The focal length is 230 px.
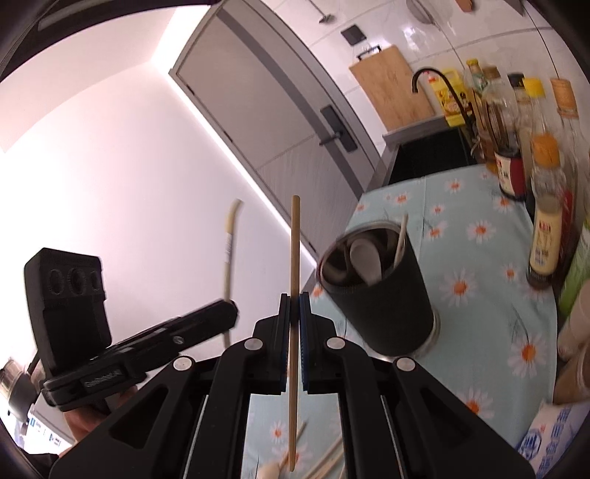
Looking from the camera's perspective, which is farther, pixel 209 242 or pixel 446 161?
pixel 209 242

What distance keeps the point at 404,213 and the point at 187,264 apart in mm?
1267

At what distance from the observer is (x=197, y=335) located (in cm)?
11.7

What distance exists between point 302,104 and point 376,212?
83.1 centimetres

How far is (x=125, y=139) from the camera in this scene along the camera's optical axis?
1063 mm

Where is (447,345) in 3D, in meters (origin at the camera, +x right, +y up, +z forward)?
(0.204, -0.132, 0.223)

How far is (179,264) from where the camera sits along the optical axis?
129.4 centimetres

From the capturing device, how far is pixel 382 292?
0.618 feet

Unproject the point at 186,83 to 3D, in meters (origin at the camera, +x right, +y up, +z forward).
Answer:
(-0.778, 1.176, 1.208)

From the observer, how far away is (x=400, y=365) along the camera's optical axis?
6.4 cm

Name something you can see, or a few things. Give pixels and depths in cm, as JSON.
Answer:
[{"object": "daisy-print tablecloth", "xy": [479, 258], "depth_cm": 27.5}, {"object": "single wooden chopstick", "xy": [294, 258], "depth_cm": 13.7}]

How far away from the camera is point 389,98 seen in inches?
30.92

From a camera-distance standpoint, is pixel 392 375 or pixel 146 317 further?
pixel 146 317

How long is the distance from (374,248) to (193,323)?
0.222 meters

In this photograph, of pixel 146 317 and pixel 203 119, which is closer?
pixel 146 317

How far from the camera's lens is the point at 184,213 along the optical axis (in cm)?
134.2

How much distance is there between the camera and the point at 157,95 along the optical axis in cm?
117.9

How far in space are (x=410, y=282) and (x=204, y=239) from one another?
140.8 centimetres
